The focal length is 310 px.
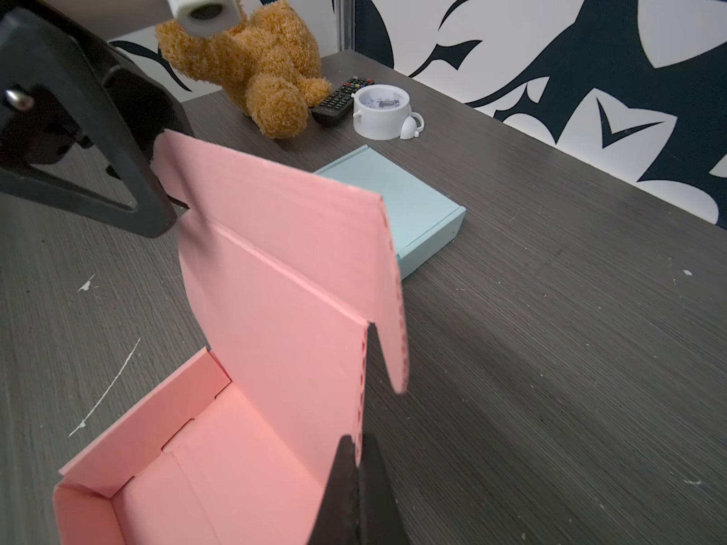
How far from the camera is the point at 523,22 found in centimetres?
47.3

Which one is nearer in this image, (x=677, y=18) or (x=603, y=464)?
(x=603, y=464)

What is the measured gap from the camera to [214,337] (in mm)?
195

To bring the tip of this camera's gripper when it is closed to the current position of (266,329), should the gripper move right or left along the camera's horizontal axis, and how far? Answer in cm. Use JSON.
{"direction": "left", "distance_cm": 4.2}

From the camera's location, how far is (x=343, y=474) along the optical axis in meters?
0.074

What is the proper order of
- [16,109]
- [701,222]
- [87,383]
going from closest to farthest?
[16,109], [87,383], [701,222]

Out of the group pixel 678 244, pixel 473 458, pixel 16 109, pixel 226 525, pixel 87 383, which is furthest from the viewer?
pixel 678 244

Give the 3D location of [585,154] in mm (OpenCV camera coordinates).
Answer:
(345, -172, 483)

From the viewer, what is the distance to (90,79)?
0.396ft

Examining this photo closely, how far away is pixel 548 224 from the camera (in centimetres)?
37.2

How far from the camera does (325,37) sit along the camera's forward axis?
716mm

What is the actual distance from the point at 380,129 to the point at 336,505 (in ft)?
1.558

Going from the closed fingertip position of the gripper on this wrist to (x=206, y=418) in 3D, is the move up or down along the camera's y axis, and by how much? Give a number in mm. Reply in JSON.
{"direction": "down", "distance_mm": 52}

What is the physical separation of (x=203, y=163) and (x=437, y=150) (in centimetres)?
40.6

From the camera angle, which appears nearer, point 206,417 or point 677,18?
point 206,417

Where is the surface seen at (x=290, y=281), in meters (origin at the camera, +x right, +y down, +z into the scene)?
(-0.027, 0.003, 0.111)

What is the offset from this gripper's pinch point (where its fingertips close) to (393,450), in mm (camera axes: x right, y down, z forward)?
(25, 72, 129)

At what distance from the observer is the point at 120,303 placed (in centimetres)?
29.5

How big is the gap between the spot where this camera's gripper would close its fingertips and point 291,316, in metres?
0.050

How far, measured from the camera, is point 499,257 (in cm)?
33.8

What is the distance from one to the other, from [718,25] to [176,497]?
2.168ft

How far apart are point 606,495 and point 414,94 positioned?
1.941 ft

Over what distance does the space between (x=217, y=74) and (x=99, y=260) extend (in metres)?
0.263

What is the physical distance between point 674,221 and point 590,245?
128 mm

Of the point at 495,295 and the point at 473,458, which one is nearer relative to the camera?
the point at 473,458

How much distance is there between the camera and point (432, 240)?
1.012 ft

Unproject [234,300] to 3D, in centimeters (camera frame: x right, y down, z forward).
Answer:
(-6.5, 1.3, 15.3)
